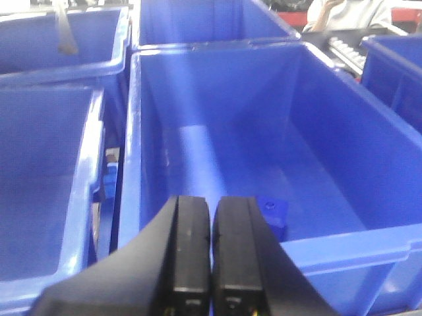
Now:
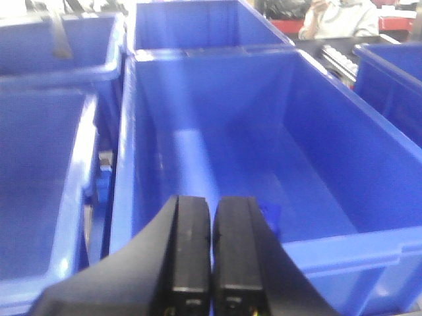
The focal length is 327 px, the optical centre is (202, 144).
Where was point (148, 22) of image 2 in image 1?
[153, 16]
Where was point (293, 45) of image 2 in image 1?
[299, 37]
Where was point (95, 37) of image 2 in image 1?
[100, 32]
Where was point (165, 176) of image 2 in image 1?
[171, 171]
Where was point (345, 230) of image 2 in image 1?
[352, 225]
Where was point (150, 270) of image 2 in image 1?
on the gripper
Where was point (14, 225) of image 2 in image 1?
[22, 221]
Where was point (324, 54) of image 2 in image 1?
[330, 47]
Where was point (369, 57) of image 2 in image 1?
[377, 49]
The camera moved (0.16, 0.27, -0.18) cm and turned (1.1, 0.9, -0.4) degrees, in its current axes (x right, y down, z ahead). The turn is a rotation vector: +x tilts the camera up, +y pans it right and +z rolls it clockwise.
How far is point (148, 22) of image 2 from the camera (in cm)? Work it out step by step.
Same point in image 1: (153, 16)
Lens distortion: small
With the camera's turn undone = (153, 16) rotated by (-1.1, -0.9, 0.4) degrees = (149, 23)
Disparity in x = 149 - 148 = 1 px, too small to triangulate
Depth by eye ≈ 102.9 cm
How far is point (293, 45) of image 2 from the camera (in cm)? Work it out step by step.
Same point in image 1: (299, 37)
Lens distortion: small
With the camera's turn undone = (299, 37) rotated by (-1.1, -0.9, 0.4) degrees = (294, 45)
Disparity in x = 294 - 293 = 1 px, too small to triangulate
Depth by eye ≈ 69.6 cm
